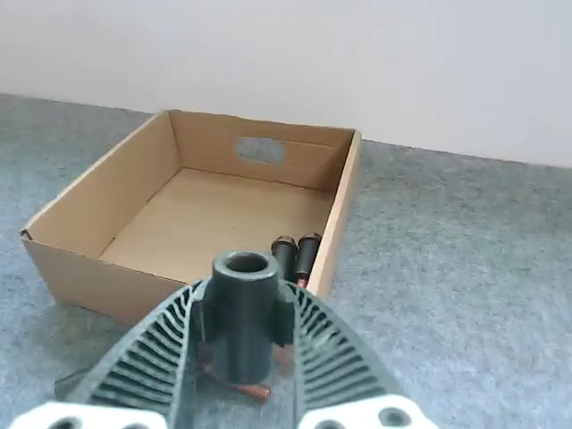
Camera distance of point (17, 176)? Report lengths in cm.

43.4 cm

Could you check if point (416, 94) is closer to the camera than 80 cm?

Yes

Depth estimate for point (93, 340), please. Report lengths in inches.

10.6 in

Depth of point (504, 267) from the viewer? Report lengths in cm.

29.8 cm

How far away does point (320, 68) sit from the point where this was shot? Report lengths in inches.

16.5 in

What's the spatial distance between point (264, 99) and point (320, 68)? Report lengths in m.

0.077 m

